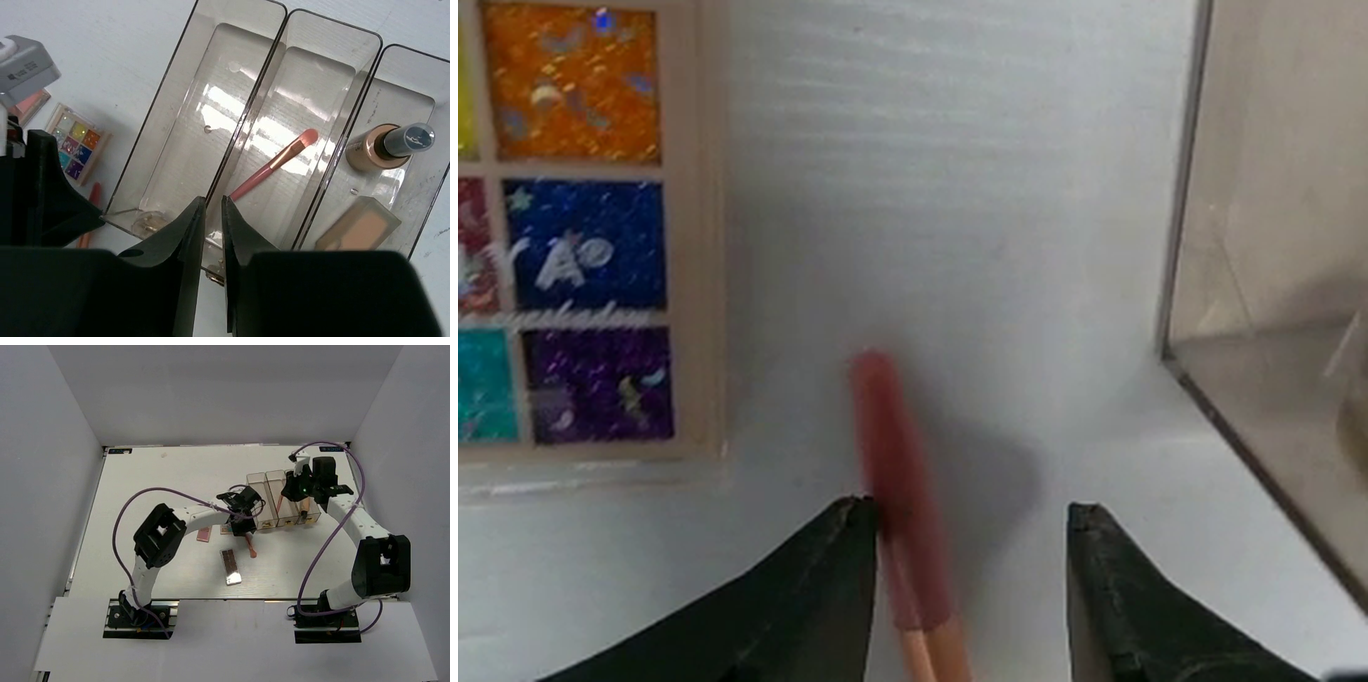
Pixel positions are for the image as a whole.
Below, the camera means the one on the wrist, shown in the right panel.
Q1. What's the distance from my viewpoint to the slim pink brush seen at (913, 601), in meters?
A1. 0.162 m

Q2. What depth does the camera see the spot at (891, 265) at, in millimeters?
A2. 137 mm

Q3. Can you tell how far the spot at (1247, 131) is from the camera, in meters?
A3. 0.139 m

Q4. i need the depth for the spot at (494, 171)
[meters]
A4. 0.115 m

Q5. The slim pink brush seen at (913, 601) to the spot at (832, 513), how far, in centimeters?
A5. 3.5 cm

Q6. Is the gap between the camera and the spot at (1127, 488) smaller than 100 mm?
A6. Nope

